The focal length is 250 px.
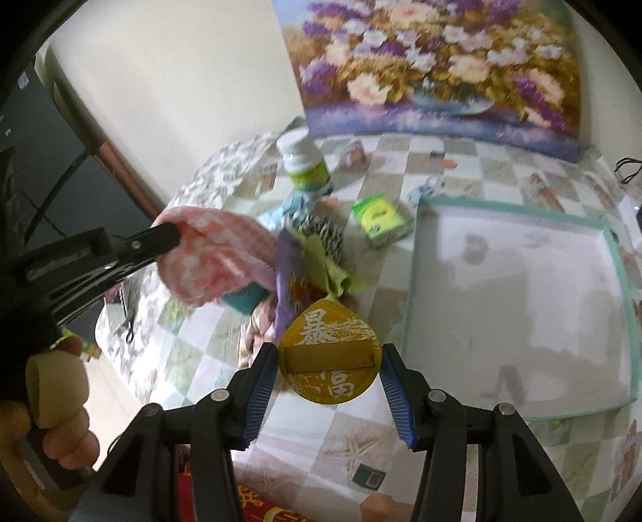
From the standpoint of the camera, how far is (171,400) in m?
0.26

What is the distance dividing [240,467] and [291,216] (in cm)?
29.3

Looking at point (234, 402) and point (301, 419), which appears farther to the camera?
point (301, 419)

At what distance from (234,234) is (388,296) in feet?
0.54

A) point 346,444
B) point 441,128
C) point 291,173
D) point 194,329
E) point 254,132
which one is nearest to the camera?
point 346,444

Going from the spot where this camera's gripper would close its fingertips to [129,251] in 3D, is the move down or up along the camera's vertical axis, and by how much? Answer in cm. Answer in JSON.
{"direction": "up", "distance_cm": 5.5}

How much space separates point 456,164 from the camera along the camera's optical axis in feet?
1.06

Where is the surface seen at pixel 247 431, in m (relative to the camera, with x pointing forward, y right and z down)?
(0.069, -0.026, 0.049)

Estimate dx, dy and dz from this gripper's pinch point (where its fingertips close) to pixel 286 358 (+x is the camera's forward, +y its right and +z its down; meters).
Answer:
(-0.012, -0.020, 0.001)

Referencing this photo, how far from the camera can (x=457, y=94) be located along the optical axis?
0.990 feet

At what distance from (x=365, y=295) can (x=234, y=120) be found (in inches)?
28.06

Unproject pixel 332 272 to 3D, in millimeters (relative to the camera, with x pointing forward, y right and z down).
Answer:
(221, 6, -10)

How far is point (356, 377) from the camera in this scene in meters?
0.11

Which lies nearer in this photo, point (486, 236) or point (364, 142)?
point (486, 236)

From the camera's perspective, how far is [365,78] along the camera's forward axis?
351 mm

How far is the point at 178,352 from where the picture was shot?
0.29 meters

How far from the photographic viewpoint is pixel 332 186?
0.37m

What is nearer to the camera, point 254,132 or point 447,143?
point 447,143

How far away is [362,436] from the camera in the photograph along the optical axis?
187 mm

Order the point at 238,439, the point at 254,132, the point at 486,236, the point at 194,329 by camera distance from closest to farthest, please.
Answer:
the point at 238,439
the point at 486,236
the point at 194,329
the point at 254,132

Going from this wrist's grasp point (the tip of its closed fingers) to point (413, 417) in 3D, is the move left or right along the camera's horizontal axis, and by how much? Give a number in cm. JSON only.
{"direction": "right", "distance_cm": 2.8}

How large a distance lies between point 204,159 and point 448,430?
1067 mm

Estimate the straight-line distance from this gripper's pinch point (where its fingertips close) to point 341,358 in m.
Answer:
0.02

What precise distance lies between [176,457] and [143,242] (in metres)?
0.12

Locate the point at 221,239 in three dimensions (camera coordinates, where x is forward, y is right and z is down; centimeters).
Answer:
(15.4, -7.0, -2.9)

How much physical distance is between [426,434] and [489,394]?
6.47 inches

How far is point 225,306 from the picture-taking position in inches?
12.33
